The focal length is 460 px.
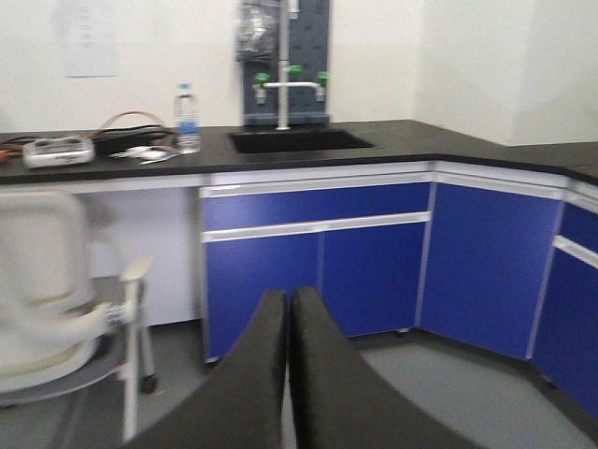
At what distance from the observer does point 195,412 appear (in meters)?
0.066

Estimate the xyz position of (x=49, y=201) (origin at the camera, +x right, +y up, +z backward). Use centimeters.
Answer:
(-42.3, 0.4, -83.0)

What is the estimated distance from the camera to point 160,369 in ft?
5.472

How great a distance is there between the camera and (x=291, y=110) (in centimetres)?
205.1

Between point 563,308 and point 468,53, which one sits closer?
point 563,308

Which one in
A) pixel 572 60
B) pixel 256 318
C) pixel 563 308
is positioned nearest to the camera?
pixel 256 318

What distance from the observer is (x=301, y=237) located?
1.520 metres

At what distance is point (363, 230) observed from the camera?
1564 millimetres

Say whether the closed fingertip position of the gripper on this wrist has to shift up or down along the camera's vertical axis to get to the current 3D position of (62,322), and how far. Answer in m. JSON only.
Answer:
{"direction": "down", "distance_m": 0.203}

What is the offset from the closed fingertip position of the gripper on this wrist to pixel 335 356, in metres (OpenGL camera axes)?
(0.009, 0.002, 0.037)

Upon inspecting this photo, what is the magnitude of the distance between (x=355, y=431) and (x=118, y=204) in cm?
176.7

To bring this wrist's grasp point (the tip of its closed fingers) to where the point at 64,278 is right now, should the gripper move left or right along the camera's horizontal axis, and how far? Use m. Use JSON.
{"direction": "left", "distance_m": 0.435}

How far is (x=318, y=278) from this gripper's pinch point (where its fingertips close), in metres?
1.487

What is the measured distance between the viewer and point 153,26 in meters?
1.889

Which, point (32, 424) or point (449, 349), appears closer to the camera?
point (32, 424)

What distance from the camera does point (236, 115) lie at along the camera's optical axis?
208.3 centimetres

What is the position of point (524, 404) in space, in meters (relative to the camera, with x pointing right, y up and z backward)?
(0.758, -0.641, -1.479)

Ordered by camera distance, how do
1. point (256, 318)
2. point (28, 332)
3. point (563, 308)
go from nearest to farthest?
point (256, 318), point (28, 332), point (563, 308)

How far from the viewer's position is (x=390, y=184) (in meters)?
1.532

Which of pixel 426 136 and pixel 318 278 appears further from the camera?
pixel 426 136

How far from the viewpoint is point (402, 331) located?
5.961 feet

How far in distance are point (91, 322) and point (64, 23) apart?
4.506ft

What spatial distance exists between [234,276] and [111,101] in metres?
0.976

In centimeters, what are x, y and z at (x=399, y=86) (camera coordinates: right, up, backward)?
(54.0, 56.4, -222.2)

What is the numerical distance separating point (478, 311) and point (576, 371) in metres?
0.329

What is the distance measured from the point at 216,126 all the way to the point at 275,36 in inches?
18.30

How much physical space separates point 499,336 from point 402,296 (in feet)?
1.119
